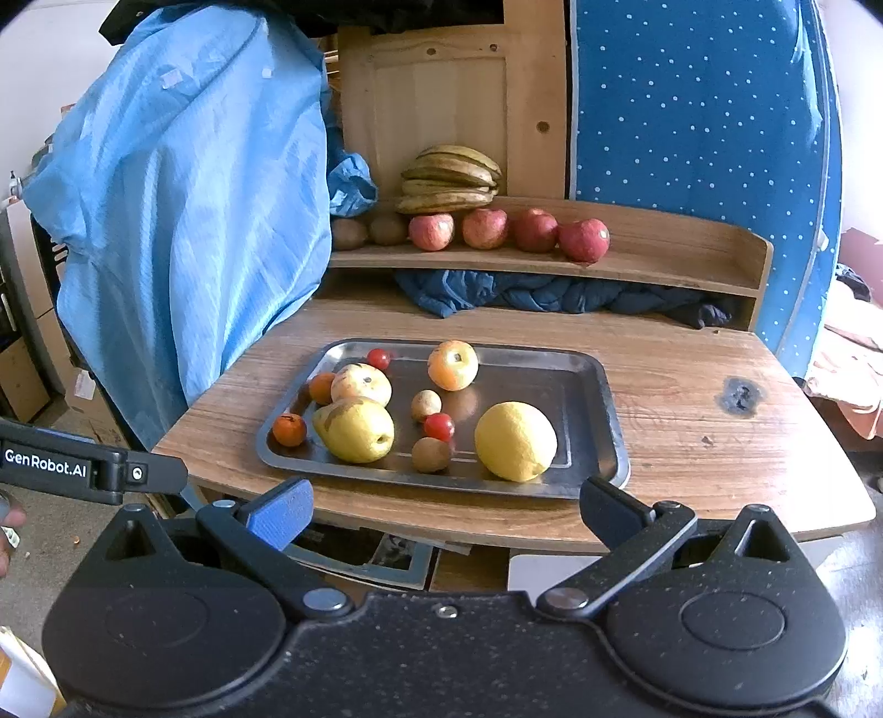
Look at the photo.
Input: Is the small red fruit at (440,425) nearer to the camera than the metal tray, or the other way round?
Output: The small red fruit.
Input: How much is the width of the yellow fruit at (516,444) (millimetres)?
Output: 60 mm.
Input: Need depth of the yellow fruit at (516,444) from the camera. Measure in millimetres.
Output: 276 mm.
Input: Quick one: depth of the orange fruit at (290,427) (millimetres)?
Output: 325 mm.
